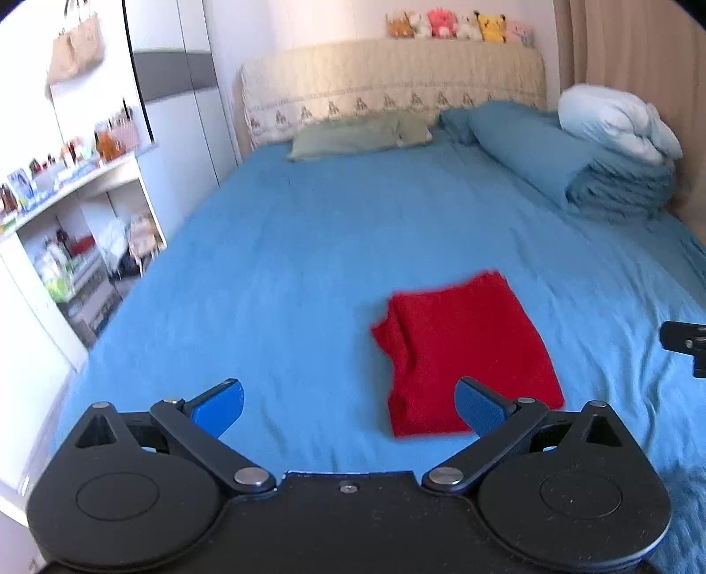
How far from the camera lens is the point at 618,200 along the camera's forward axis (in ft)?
2.200

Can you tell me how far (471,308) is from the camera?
50.2 cm

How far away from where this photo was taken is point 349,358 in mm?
464

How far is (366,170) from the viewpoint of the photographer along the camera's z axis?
113.3 centimetres

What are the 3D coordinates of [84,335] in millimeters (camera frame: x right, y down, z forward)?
(-1005, 115, 920)

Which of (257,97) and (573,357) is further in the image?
(257,97)

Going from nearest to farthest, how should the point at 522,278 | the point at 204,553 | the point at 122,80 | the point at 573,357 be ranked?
the point at 204,553, the point at 573,357, the point at 522,278, the point at 122,80

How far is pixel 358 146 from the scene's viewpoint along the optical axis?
1.332 metres

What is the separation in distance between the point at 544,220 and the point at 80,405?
3.561 ft

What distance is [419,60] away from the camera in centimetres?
137.9

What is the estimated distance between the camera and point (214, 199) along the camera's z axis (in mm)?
1067

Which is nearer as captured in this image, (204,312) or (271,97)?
(204,312)

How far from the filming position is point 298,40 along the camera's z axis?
1.394 metres

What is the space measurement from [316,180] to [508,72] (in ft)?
4.508

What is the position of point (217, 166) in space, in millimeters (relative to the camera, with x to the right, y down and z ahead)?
(-700, -717, 1493)

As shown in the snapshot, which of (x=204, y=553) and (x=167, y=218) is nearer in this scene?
(x=204, y=553)

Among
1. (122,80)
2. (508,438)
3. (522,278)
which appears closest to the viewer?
(508,438)

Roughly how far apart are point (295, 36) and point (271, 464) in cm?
201.5

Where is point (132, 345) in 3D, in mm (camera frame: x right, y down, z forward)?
(-424, 77, 526)

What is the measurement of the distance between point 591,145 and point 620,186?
0.141 m

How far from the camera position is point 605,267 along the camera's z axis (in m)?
0.551

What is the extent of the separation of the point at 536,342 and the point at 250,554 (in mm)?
449

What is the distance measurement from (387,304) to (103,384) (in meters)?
0.527
